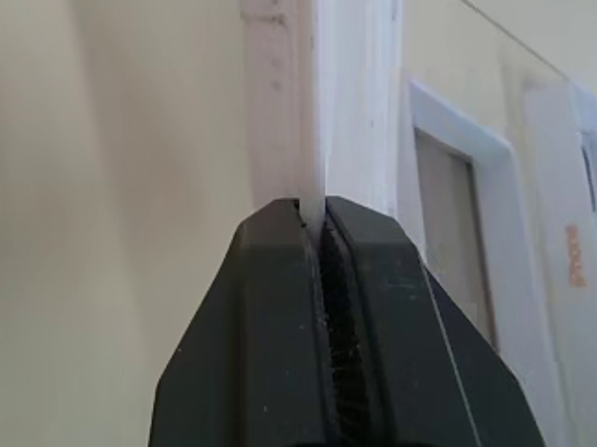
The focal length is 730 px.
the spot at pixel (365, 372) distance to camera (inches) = 2.6
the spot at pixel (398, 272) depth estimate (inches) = 3.0
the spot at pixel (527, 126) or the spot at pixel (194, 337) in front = spot at pixel (194, 337)
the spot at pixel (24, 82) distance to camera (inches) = 6.1
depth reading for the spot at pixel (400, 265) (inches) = 3.0
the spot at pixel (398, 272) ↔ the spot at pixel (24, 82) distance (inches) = 4.4
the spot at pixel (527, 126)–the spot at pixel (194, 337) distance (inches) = 13.7
